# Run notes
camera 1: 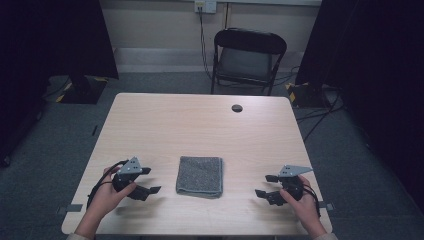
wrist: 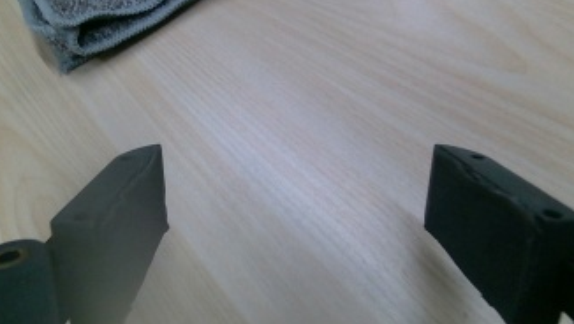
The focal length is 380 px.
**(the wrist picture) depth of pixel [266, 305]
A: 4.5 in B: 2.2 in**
A

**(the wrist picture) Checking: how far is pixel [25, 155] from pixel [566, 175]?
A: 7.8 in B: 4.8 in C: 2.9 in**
A

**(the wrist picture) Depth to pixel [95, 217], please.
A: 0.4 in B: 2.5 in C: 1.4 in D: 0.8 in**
B

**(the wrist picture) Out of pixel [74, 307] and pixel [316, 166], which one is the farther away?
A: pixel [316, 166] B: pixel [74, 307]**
A

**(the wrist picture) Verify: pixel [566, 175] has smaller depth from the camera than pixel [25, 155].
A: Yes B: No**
A

